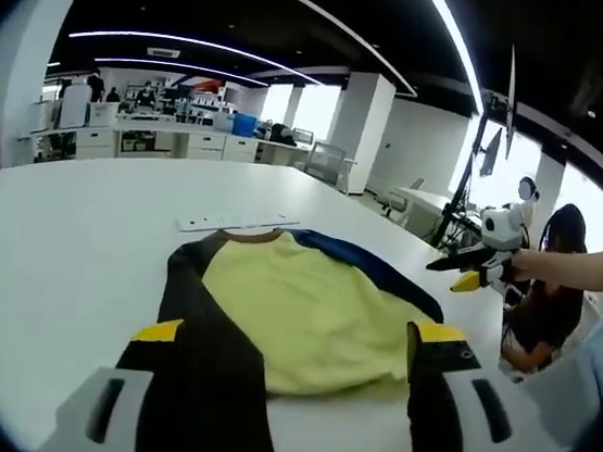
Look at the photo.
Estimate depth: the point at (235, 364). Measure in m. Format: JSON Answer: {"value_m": 0.179}
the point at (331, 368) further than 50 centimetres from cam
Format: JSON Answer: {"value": false}
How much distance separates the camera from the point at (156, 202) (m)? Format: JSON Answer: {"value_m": 0.460}
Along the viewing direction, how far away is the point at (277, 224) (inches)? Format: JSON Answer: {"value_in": 20.8}
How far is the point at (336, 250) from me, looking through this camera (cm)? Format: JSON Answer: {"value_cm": 46.0}
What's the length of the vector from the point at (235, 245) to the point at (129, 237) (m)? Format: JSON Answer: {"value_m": 0.199}
